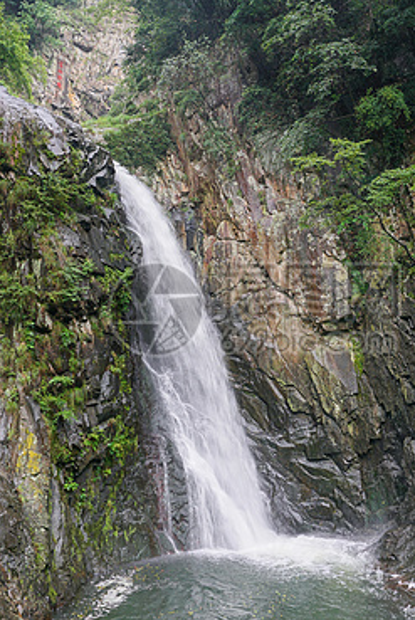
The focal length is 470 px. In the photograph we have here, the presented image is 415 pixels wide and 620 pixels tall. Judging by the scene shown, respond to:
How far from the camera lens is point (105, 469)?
29.2 feet

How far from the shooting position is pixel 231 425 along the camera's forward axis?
38.0 feet

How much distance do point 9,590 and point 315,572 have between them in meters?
4.90

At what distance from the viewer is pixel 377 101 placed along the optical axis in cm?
1093

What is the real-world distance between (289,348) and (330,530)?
4193 mm

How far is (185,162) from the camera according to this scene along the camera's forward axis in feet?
49.8

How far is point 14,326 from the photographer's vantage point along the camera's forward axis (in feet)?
26.1

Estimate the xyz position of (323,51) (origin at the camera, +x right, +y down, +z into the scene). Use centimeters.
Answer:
(292, -644, 1149)

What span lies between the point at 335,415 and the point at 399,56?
31.0ft

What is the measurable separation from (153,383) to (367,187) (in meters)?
6.79

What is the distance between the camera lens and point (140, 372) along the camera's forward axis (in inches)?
424

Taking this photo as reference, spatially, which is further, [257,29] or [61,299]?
[257,29]

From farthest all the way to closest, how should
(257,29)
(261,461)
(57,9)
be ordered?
(57,9), (257,29), (261,461)

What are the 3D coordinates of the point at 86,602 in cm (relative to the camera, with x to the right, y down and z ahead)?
(-175, 431, 718)

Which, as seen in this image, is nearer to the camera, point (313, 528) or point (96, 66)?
point (313, 528)

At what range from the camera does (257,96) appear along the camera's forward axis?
45.8 ft

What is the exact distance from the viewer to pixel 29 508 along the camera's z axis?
7.06 m

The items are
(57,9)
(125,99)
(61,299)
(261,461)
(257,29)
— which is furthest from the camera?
(57,9)

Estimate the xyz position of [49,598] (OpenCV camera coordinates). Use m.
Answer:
(-2.15, 4.00, 6.80)

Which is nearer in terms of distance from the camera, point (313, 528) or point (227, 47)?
point (313, 528)

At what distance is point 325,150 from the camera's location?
12534mm

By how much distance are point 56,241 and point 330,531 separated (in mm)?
8300

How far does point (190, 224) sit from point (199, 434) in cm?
659
